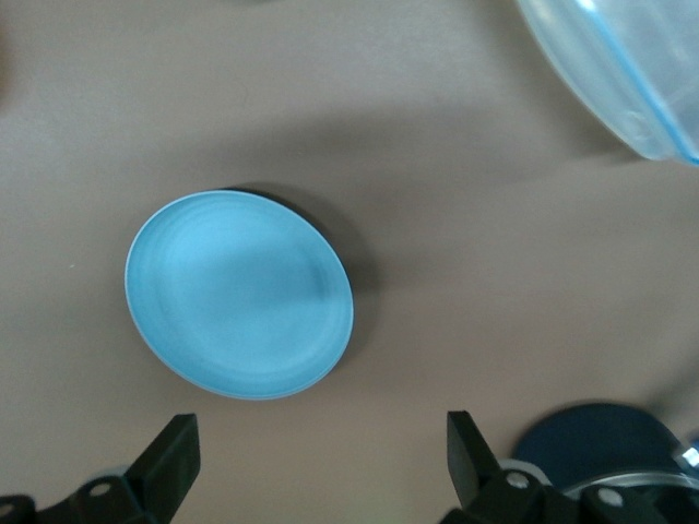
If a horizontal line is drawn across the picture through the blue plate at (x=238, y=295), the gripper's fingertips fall below it.
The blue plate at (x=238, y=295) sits 38.3 cm from the camera.
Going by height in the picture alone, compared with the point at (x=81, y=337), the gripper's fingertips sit lower.
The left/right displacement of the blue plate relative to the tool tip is 9.0 cm to the left.
